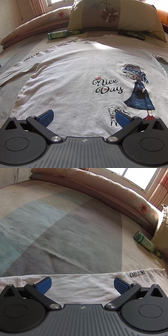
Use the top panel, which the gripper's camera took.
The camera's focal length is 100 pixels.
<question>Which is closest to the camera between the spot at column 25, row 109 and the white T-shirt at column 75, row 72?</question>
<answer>The spot at column 25, row 109</answer>
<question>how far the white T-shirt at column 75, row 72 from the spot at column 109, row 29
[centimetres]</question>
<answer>43.9 centimetres</answer>
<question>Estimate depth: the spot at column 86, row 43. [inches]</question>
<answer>16.7 inches</answer>
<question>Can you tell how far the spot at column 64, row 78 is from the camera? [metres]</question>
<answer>0.274 metres</answer>
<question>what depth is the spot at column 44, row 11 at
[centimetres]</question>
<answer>177.3 centimetres</answer>
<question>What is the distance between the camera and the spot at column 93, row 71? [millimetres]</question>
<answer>275 millimetres</answer>
